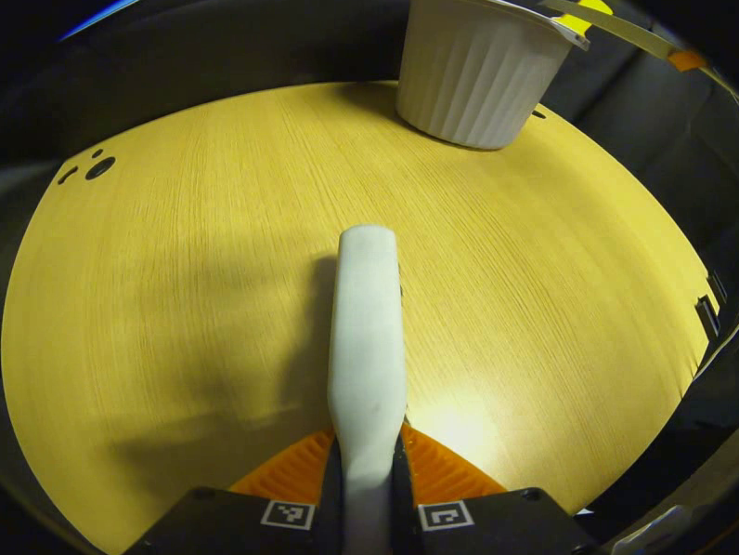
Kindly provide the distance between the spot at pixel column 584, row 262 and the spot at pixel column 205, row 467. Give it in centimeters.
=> Straight line: 38.8 centimeters.
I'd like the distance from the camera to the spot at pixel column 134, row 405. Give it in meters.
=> Looks like 0.136 meters.
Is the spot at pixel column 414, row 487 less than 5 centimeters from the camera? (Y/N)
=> N.
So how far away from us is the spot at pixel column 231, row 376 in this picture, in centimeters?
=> About 16.1 centimeters from the camera.
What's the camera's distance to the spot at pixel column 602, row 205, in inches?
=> Looks like 13.2 inches.
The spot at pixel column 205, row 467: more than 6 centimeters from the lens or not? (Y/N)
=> Y.
